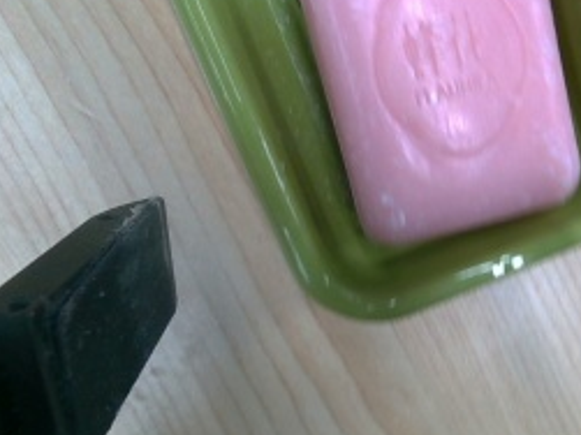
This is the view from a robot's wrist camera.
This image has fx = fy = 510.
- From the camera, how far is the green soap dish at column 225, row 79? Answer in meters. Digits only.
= 0.111
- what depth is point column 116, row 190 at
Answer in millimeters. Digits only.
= 153
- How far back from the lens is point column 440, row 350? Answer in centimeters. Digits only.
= 15.1
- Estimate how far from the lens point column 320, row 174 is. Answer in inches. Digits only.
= 4.6
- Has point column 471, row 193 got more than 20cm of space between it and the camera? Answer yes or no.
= no
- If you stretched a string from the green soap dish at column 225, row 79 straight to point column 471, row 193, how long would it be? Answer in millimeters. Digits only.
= 58
